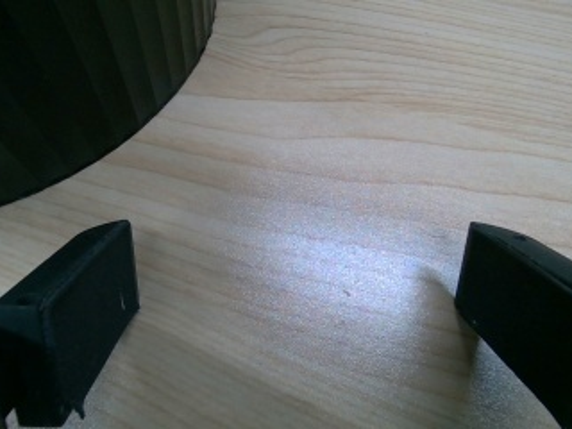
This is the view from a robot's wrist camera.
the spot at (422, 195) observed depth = 117 millimeters.
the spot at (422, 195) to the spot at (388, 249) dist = 21 millimeters.
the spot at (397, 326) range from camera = 99 millimeters.
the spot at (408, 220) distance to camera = 113 millimeters.
